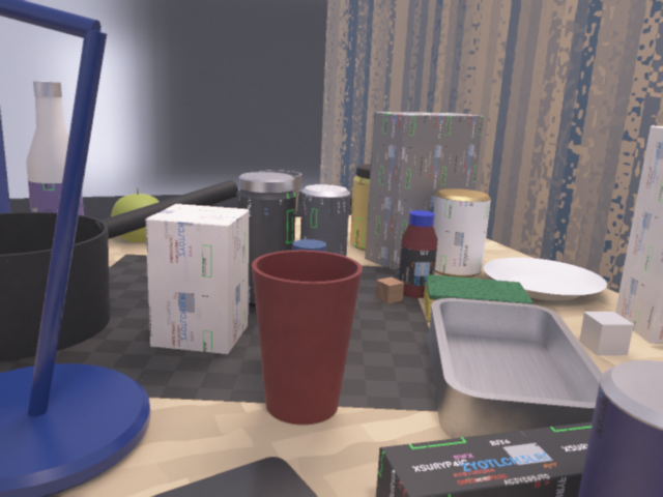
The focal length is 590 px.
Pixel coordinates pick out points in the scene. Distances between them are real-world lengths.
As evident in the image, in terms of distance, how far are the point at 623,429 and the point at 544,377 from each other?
0.925ft

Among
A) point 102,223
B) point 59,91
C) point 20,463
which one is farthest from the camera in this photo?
point 59,91

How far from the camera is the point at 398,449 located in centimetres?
34.4

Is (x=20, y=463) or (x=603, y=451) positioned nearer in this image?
(x=603, y=451)

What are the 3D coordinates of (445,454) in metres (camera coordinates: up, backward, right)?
(-0.120, -0.342, 0.067)

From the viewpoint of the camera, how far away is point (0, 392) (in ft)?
1.391

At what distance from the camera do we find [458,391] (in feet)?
1.368

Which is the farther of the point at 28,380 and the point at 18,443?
the point at 28,380

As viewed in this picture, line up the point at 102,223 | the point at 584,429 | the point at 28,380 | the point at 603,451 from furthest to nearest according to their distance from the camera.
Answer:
the point at 102,223 > the point at 28,380 > the point at 584,429 > the point at 603,451

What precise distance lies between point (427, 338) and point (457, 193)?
0.886 feet

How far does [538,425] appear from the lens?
16.12 inches

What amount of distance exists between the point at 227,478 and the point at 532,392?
0.878 ft

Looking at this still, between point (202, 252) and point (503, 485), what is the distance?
1.025 ft

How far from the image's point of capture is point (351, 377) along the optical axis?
1.671ft

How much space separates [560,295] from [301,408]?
16.01 inches

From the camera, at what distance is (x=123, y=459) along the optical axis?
0.387m

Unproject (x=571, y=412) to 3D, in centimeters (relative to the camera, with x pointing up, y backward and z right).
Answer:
(-11.3, -40.4, 16.5)

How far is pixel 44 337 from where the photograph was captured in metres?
0.380

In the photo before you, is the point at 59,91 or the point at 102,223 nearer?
the point at 102,223

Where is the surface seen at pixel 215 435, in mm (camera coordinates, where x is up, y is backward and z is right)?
(-133, -418, -82)

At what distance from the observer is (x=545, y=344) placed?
581mm

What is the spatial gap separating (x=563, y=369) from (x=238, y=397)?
0.936 feet

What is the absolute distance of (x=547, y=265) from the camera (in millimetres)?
820
